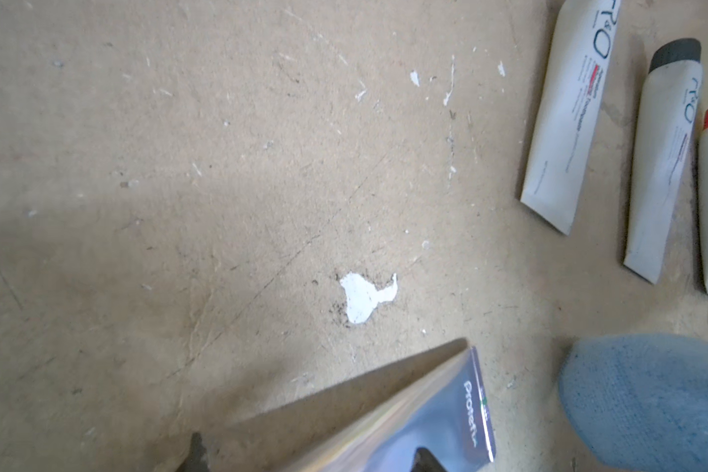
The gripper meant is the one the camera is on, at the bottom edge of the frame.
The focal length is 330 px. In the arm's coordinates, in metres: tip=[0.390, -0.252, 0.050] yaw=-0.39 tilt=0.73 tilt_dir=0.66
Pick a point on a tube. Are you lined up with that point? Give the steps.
Tube: at (584, 34)
Spot straight below the gripper: (277, 434)
Offset right in the image ≈ 0.181 m
Offset up in the image ≈ 0.203 m
Image right, in the arm's axes = (cos(yaw), sin(yaw)) = (cos(-0.39), sin(-0.39)) = (0.925, -0.380)
Image up, in the arm's axes = (-sin(yaw), cos(yaw)) = (0.380, 0.925)
Move = offset right * image right + offset up * image up = 0.181 * (0.925, -0.380) + 0.203 * (0.380, 0.925) = (0.245, 0.119) m
New position = tip + move = (0.390, -0.252) + (0.245, 0.119) = (0.635, -0.133) m
Distance to move = sqrt(0.245^2 + 0.119^2) = 0.272 m
Lined up (within 0.02 m)? 0.272 >= 0.02, so no
